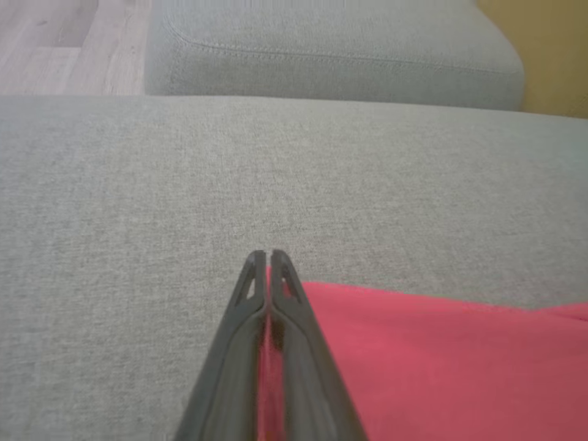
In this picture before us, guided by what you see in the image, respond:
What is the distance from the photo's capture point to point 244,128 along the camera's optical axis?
202 millimetres

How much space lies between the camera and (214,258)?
0.138 m

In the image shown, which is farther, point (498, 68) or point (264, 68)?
point (498, 68)

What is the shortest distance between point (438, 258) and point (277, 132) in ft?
0.413

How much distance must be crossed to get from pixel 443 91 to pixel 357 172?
323mm

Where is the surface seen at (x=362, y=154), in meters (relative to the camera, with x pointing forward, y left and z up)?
(0.207, -0.045, 0.044)

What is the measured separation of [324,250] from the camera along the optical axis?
0.501ft

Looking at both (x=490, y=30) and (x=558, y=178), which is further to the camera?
(x=490, y=30)

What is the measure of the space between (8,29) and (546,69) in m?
1.349

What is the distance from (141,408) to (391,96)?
16.96 inches

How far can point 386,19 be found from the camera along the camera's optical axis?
404mm

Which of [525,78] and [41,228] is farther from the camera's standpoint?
[525,78]

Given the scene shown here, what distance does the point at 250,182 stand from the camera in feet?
0.564

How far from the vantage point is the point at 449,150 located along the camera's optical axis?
22.8cm

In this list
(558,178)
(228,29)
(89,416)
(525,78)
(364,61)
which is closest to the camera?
(89,416)

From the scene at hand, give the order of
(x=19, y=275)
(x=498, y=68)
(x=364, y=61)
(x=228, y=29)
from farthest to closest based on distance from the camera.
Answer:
1. (x=498, y=68)
2. (x=364, y=61)
3. (x=228, y=29)
4. (x=19, y=275)

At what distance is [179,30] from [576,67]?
564mm

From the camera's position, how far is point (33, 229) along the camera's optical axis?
130 mm

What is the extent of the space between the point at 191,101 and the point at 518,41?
1.960 feet

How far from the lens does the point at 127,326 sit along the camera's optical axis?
0.114 meters

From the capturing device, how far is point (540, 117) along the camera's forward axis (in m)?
0.295

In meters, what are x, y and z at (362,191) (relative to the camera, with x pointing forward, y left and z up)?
(0.184, -0.040, 0.017)

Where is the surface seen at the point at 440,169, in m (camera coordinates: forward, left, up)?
(0.211, -0.098, 0.034)
